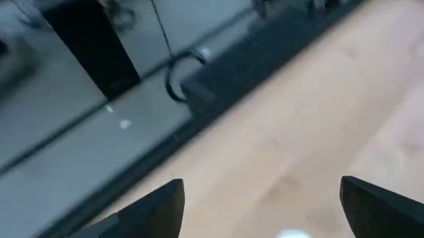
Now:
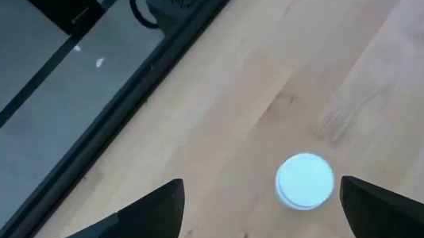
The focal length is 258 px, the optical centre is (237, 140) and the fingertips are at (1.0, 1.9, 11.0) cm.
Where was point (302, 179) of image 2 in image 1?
out of view
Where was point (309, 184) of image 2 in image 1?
out of view
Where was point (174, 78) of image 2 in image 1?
[190, 149]
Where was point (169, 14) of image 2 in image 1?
[198, 95]
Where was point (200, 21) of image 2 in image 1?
[223, 105]
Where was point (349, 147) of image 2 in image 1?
[343, 237]
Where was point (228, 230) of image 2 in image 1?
out of view
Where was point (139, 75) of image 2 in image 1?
[161, 142]
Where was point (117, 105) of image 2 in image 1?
[138, 164]
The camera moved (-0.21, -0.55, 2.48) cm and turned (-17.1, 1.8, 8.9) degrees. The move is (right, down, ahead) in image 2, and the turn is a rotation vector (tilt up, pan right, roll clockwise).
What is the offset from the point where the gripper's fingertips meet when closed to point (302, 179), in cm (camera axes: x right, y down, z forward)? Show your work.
Same point in image 1: out of view, so can't triangulate
Estimated depth ≈ 17.0 cm
Right of the camera = (x - centre x) * depth / focal length = (302 - 237) * 17.0 / 258 = 4.3 cm
Down from the camera = (y - centre y) * depth / focal length = (179 - 140) * 17.0 / 258 = 2.6 cm
Offset = (right, down, depth) - fingertips = (4.3, 2.6, 17.0) - (1.0, 1.9, 11.0) = (3.3, 0.7, 6.0) cm
Between the fingers? no
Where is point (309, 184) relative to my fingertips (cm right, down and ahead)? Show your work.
Same point in image 1: out of view, so can't triangulate
Estimated depth ≈ 16.9 cm
Right of the camera = (x - centre x) * depth / focal length = (309 - 237) * 16.9 / 258 = 4.7 cm
Down from the camera = (y - centre y) * depth / focal length = (184 - 140) * 16.9 / 258 = 2.9 cm
Offset = (right, down, depth) - fingertips = (4.7, 2.9, 16.9) - (1.0, 1.9, 11.0) = (3.7, 1.0, 5.9) cm
Between the fingers? no
